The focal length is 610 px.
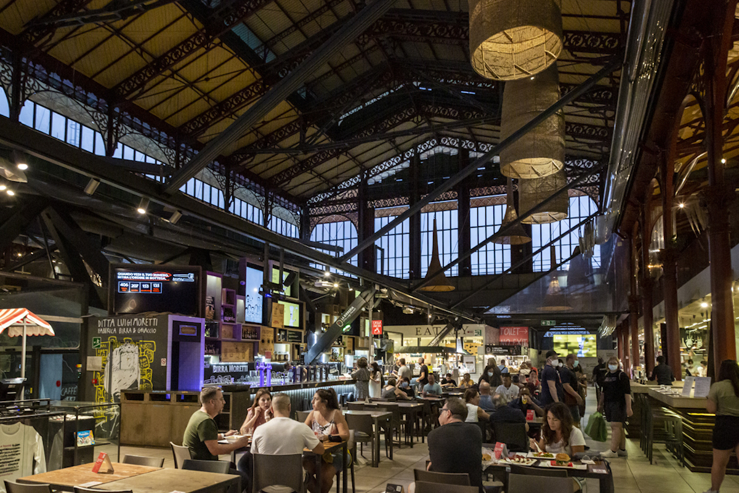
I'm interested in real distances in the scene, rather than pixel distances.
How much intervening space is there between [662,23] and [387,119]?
60.3 feet

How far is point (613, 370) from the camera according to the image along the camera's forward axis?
8.95 m

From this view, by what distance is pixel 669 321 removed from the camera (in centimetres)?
1138

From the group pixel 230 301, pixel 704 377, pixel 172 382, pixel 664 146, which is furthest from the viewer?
pixel 230 301

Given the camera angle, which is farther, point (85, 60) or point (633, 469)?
point (85, 60)

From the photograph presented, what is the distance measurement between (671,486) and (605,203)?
23.3ft

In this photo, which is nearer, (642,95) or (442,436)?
(442,436)

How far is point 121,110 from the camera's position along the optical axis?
52.4 ft

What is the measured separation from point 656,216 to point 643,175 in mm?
2239

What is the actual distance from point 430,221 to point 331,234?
5.08 metres

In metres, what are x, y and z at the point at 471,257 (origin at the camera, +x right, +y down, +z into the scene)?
(5.00, 0.53, 29.94)

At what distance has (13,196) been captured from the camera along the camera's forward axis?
10344 millimetres

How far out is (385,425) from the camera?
8.73 meters

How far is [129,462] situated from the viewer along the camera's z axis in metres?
4.64

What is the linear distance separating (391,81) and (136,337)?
13.1 m

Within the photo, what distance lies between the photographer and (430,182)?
29.0 m

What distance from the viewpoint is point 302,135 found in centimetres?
1934

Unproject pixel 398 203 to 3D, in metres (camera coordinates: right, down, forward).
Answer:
(1.42, -2.11, 29.66)

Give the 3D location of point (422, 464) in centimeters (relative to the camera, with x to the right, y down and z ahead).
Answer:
(70, 287, 805)

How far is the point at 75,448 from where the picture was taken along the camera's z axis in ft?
20.2

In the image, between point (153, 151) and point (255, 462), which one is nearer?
point (255, 462)

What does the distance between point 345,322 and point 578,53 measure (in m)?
7.92

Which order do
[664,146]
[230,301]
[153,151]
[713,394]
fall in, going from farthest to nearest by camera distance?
[153,151] → [230,301] → [664,146] → [713,394]
